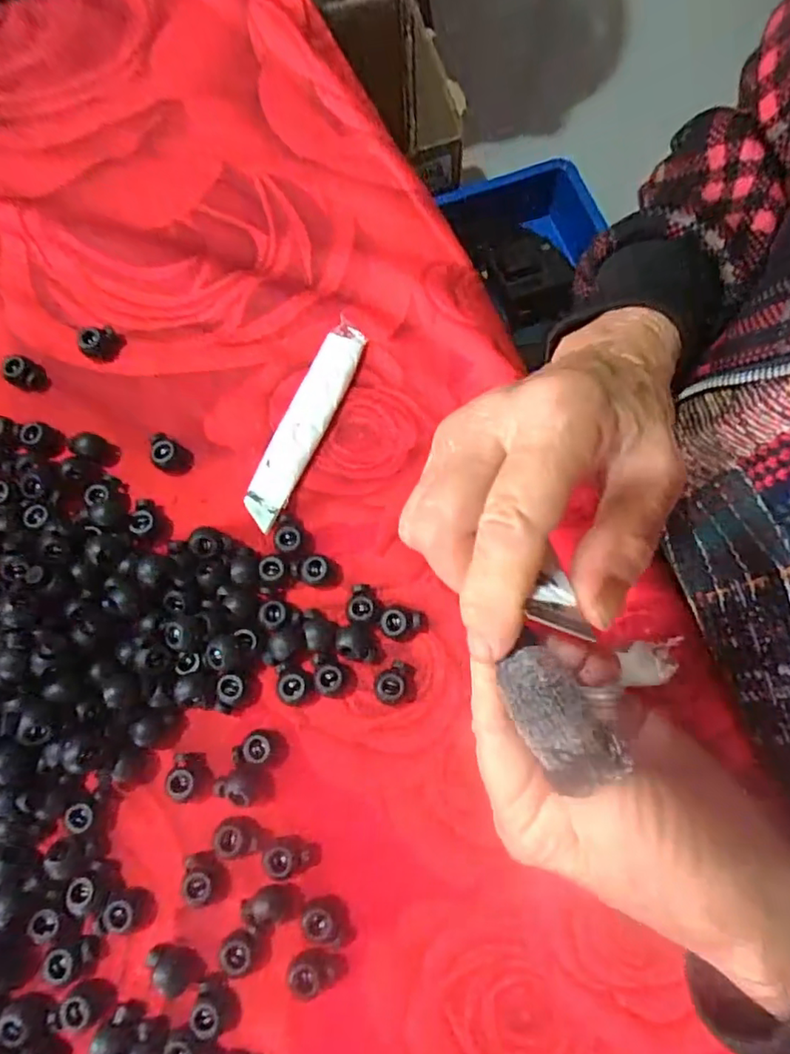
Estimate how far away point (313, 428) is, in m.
0.285
